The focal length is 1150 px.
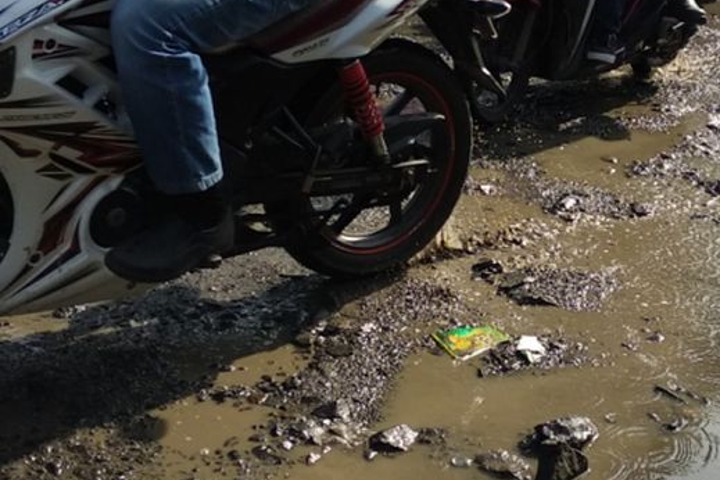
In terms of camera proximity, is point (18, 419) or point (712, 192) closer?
point (18, 419)

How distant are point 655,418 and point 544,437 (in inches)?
14.3

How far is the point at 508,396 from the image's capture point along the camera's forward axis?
328 cm

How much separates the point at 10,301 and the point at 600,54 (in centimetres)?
338

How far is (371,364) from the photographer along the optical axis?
3.47 metres

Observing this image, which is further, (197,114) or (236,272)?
(236,272)

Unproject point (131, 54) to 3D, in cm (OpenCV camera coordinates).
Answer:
(-55, -45, 286)

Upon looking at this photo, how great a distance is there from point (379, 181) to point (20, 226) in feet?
3.83

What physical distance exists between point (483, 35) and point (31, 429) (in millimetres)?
2055

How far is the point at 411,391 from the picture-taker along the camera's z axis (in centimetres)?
332

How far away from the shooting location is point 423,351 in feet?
11.6

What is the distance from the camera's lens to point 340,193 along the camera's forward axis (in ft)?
12.1

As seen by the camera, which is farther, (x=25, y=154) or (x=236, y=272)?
(x=236, y=272)

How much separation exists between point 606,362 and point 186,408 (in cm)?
122

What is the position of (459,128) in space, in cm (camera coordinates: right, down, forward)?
(35, -39, 399)

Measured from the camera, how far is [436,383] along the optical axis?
336cm

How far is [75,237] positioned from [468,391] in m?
1.14

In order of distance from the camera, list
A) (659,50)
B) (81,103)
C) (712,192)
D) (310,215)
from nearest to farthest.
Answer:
(81,103) → (310,215) → (712,192) → (659,50)

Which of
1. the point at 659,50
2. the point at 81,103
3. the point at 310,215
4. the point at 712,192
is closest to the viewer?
the point at 81,103

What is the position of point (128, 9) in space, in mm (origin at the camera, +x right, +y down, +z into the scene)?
(-560, -565, 2860)

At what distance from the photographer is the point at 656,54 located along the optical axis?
6.17m

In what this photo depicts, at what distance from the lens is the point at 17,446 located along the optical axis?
308cm

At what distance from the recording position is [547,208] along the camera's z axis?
4591 mm
